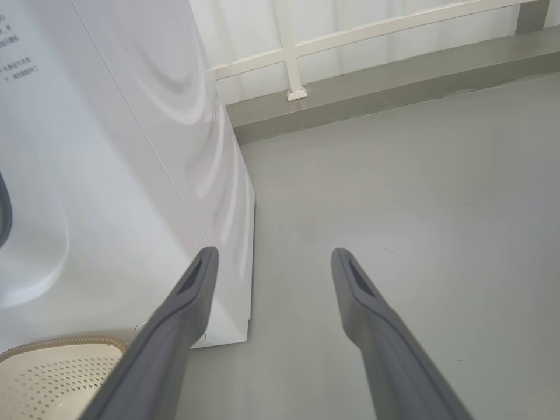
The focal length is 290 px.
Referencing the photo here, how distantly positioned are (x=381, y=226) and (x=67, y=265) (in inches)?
22.41

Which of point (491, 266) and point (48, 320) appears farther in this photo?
point (491, 266)

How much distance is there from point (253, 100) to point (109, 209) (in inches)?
40.94

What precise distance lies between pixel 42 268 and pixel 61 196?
0.159 m

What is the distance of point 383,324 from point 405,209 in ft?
2.086

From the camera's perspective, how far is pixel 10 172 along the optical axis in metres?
0.264

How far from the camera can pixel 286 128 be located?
106.3 centimetres

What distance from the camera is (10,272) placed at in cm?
35.3

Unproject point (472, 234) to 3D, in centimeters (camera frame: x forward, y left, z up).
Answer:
(56.2, -37.0, -4.8)

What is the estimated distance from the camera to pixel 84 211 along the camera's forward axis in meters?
0.272

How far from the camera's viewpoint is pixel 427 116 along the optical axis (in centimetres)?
94.0

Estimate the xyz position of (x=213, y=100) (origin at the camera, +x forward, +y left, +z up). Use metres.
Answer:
(0.577, 0.132, 0.215)

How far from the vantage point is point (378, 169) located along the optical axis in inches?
31.05

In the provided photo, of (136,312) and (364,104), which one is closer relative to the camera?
(136,312)

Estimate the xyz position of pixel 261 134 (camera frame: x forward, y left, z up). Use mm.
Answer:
(1075, 70, 276)

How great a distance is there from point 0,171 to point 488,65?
124.6 centimetres

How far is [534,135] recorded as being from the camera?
2.454ft

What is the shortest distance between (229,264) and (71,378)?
0.344 m

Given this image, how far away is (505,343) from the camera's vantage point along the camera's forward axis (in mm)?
404

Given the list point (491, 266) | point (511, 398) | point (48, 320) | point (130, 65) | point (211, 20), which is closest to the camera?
point (130, 65)

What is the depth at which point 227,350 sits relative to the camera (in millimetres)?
485

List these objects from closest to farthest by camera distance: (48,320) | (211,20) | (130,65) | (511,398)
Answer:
(130,65) < (511,398) < (48,320) < (211,20)

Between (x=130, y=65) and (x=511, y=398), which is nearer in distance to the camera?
(x=130, y=65)
